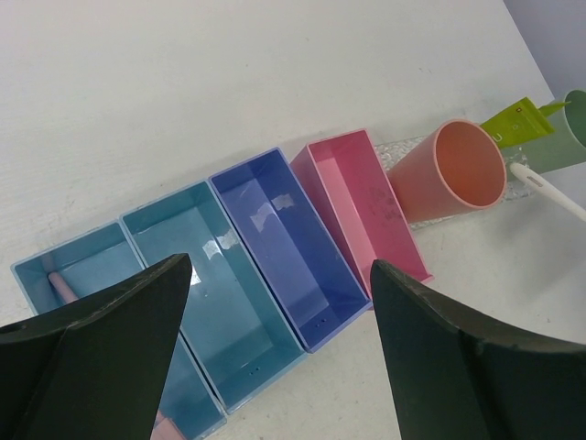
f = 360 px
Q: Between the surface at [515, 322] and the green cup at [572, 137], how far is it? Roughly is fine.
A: 240 mm
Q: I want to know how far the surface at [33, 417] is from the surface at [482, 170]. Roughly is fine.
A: 387 mm
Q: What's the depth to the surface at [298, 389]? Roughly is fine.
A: 354 mm
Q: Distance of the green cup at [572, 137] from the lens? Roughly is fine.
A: 395 mm
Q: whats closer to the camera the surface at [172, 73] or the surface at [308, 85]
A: the surface at [172, 73]
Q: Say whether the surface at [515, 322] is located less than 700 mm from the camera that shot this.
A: yes
